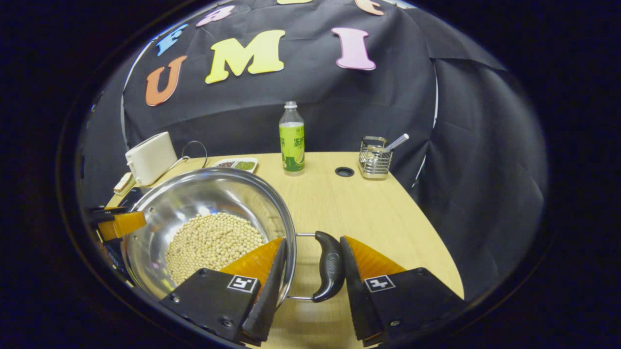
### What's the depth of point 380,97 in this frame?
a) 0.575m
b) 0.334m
a

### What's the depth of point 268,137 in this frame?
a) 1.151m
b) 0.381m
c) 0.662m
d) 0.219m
c

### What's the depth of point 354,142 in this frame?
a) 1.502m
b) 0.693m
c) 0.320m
b

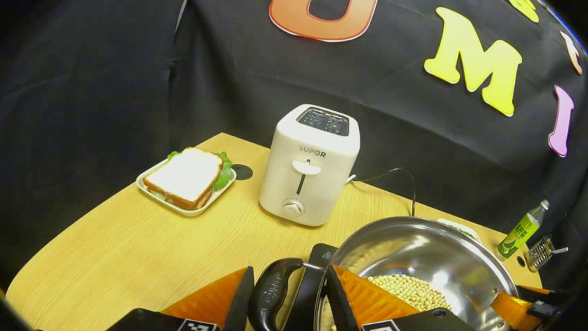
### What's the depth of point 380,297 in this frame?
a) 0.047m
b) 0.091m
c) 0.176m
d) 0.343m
b

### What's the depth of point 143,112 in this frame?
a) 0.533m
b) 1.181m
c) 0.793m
a

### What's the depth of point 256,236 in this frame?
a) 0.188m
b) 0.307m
b

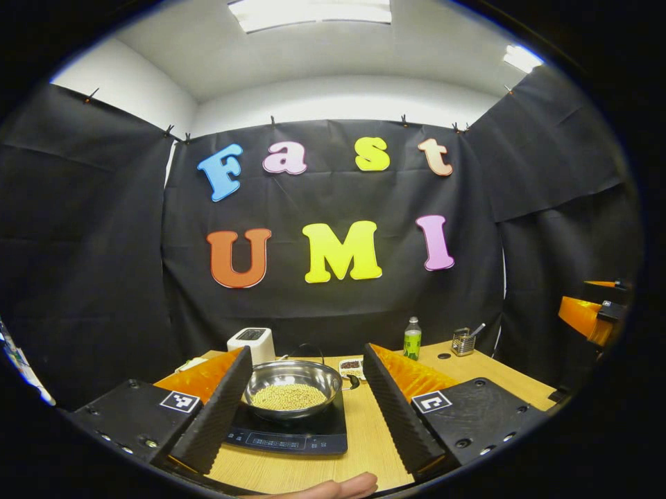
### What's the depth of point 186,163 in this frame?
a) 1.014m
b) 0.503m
a

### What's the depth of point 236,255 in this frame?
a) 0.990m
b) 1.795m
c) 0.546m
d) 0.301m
a

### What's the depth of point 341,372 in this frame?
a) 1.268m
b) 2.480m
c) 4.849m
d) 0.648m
d

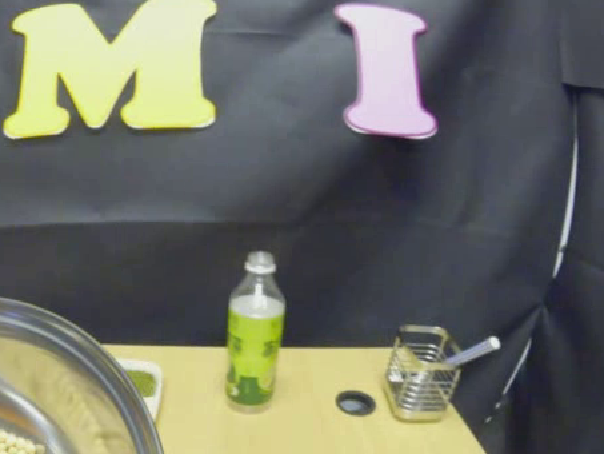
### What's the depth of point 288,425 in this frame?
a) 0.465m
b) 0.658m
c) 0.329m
a

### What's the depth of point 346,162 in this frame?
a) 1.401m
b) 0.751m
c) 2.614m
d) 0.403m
b

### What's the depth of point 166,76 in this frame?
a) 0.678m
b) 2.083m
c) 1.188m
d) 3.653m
a

